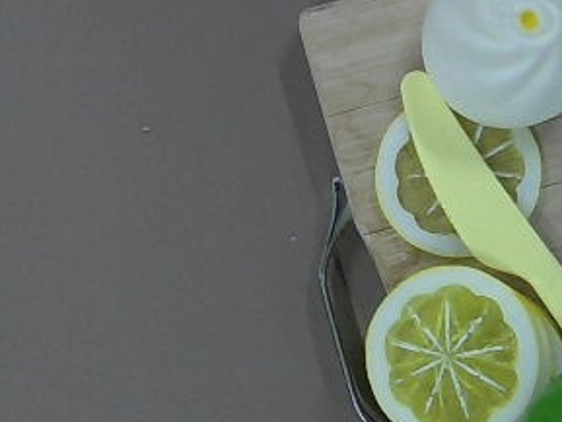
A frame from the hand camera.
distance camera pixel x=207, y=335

The depth is 34.2 cm.

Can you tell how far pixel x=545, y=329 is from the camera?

It's about 31.2 cm away.

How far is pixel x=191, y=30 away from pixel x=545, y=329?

Around 17.1 cm, point to point.

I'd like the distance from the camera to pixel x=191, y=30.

It's 34.8 cm away.

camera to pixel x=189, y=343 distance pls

I'd estimate 34.2 cm.

